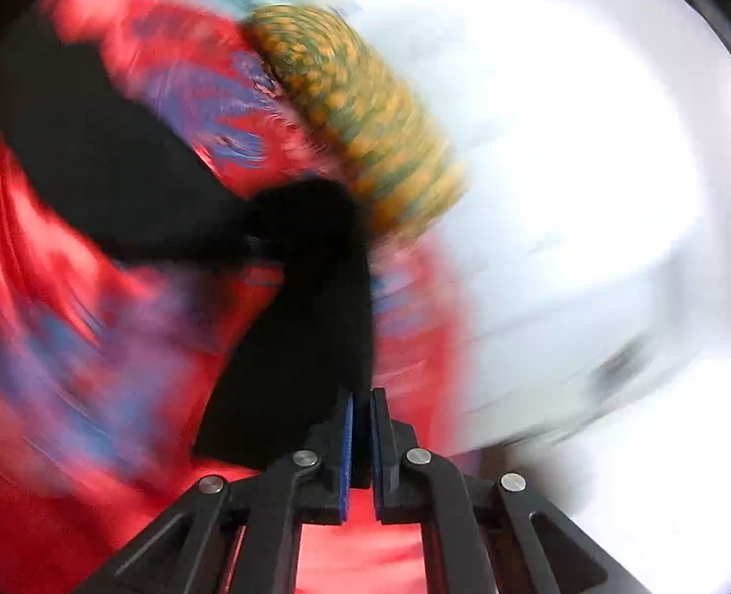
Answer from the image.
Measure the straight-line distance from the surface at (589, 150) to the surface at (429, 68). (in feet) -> 3.9 ft
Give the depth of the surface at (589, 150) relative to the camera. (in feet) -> 4.7 ft
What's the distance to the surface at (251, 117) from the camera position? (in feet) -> 1.2 ft
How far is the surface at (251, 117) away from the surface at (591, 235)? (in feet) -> 6.9 ft
